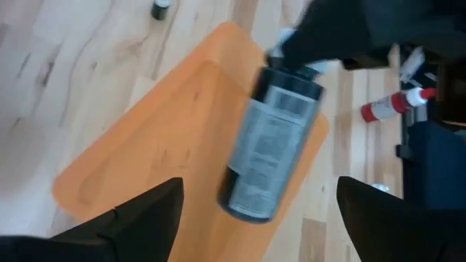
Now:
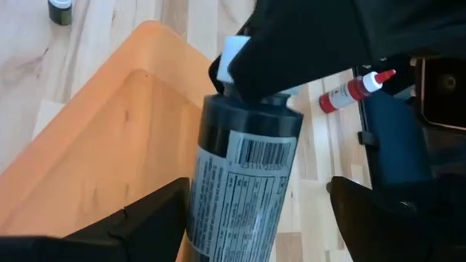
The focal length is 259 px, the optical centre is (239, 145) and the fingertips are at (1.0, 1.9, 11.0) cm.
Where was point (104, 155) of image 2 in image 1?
[175, 124]
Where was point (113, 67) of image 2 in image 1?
[195, 56]
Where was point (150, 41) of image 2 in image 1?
[224, 39]
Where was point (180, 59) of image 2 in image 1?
[244, 54]
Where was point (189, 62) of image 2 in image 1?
[250, 57]
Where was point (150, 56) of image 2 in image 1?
[221, 51]
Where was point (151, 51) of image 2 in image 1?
[223, 47]
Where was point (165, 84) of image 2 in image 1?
[228, 75]
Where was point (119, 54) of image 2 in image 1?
[202, 46]
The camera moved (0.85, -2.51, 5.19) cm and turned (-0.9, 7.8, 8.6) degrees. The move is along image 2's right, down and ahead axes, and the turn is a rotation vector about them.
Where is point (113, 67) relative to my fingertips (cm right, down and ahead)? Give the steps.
Match in image 1: (195, 56)
Lens distortion: small
Without the rotation = (195, 56) rotated by (0.9, -7.8, -8.6) degrees = (143, 59)
Parallax in x = 143 - 113 = 30 px
Pixels from centre = 143 - 239 = -96 px
Depth = (focal length * move right - pixels from centre * move ahead) / parallax = (259 * 0.85 - (-96) * 5.19) / 30 = (220.15 - (-498.24)) / 30 = 718.39 / 30 = 23.9 cm
Right of the camera = (x - centre x) * depth / focal length = (113 - 239) * 23.9 / 259 = -11.6 cm
Down from the camera = (y - centre y) * depth / focal length = (67 - 145) * 23.9 / 259 = -7.2 cm
Offset = (right, down, depth) - fingertips = (-11.6, -7.2, 23.9) - (1.0, 1.9, 11.0) = (-12.6, -9.1, 12.9) cm
Would the fingertips close on that exact spot? no
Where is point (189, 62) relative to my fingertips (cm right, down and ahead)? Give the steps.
Match in image 1: (250, 57)
Lens distortion: small, but the shift is too small to rely on once the turn is undone
Estimated depth: about 26.9 cm
Right of the camera = (x - centre x) * depth / focal length = (189 - 239) * 26.9 / 259 = -5.2 cm
Down from the camera = (y - centre y) * depth / focal length = (62 - 145) * 26.9 / 259 = -8.6 cm
Offset = (right, down, depth) - fingertips = (-5.2, -8.6, 26.9) - (1.0, 1.9, 11.0) = (-6.2, -10.5, 15.9) cm
Would the fingertips close on that exact spot? no
